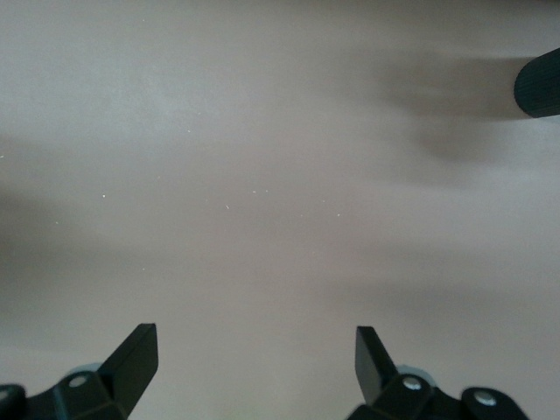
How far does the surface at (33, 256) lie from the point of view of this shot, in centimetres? roughly 62.0 centimetres
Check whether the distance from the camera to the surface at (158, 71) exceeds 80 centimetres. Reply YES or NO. NO
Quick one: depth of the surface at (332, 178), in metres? roughly 0.582 metres
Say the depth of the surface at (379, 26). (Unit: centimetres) roughly 54.1 centimetres
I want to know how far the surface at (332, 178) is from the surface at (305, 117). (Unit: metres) roughly 0.113 metres
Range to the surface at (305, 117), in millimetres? roughly 567 millimetres
